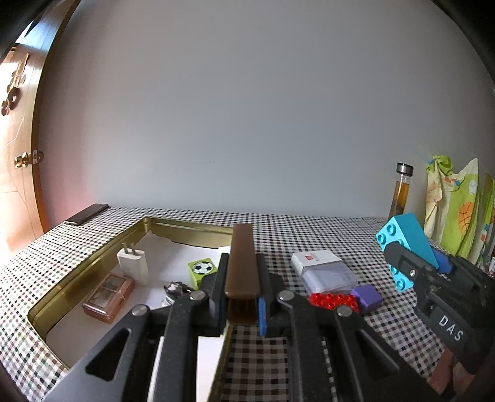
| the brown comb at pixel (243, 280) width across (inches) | 0.6 |
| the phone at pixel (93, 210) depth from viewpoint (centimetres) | 44.0 |
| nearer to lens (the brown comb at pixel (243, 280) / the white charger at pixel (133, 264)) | brown comb |
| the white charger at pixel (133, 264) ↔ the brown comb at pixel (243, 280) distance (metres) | 0.177 |
